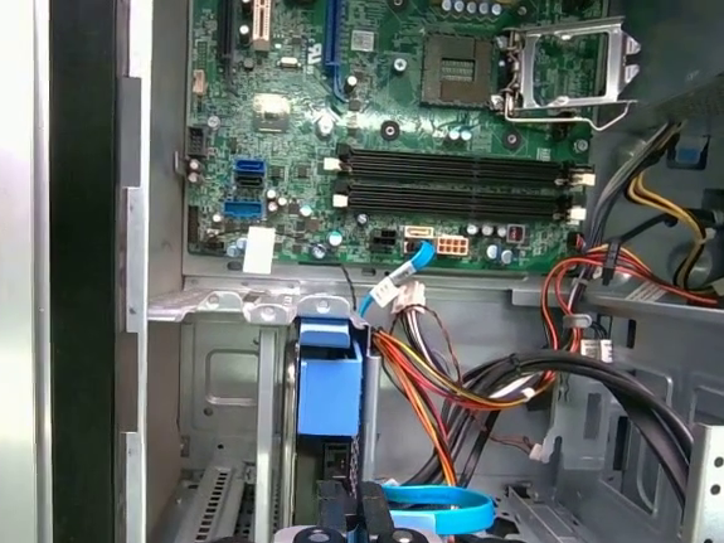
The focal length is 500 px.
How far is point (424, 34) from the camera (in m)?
0.295
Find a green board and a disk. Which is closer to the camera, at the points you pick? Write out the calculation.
Green board: at (353, 111), depth ~ 29.8 cm
Disk: at (330, 384), depth ~ 17.0 cm
Compare the depths: 17.0 < 29.8
Answer: disk
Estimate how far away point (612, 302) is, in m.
0.272
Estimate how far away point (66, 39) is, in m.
0.139
